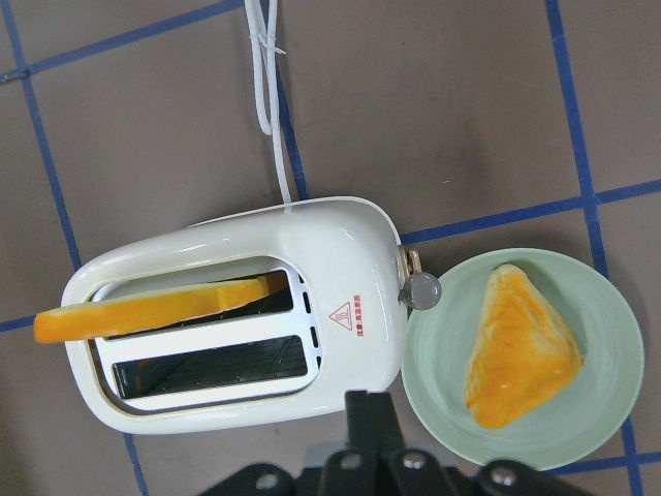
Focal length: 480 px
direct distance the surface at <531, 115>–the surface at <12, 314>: 21.6 inches
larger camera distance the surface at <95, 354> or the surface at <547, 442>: the surface at <547, 442>
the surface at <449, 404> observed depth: 17.4 inches
